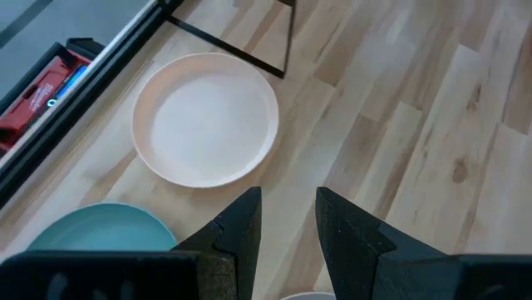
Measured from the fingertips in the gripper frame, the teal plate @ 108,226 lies 19.7 cm to the left, 13.3 cm down and 16.7 cm forward.
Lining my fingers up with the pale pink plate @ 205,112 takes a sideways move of 9.5 cm to the left.
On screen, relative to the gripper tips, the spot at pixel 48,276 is lower.
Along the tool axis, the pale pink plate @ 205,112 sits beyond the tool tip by 26.4 cm.
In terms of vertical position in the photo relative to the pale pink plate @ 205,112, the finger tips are further down.
